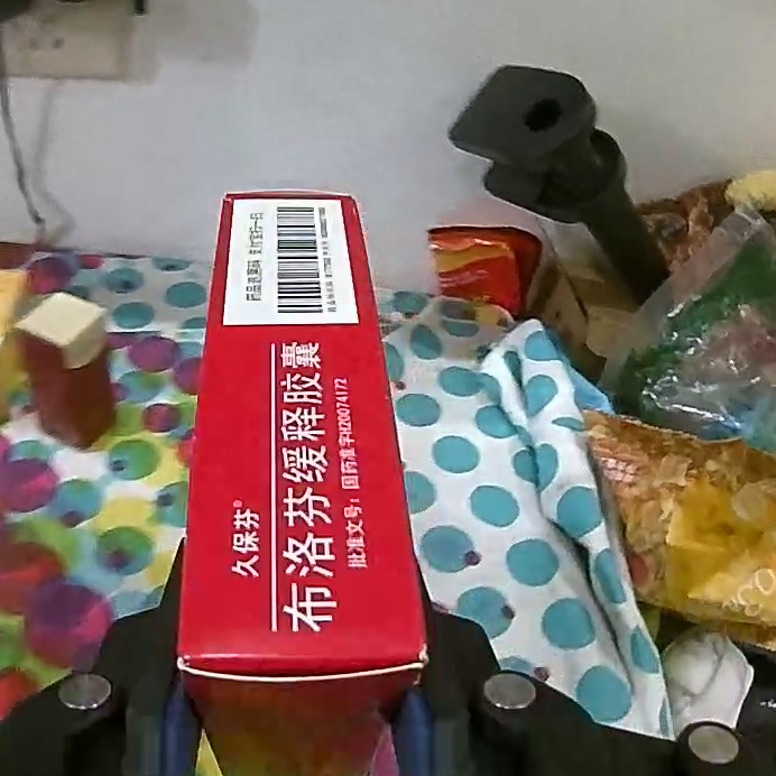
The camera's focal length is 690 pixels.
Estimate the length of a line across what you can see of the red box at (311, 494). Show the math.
Real size: about 2.9 cm
Edge pixels: (190, 494), (404, 494)
Size in the image = 404 - 190 = 214 px
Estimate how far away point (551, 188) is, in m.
0.32
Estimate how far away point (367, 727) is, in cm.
9.2
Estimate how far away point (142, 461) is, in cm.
30.2
